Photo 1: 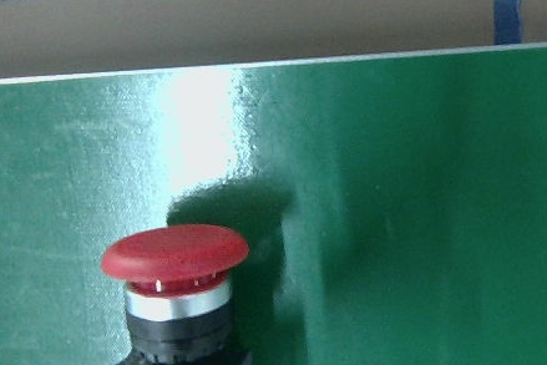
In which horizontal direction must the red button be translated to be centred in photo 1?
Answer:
right
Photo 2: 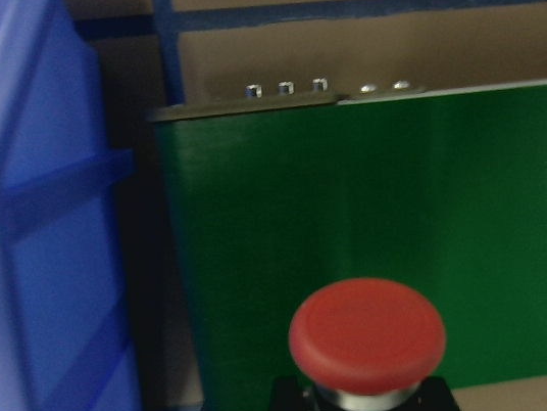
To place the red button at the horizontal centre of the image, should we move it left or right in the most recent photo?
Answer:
left
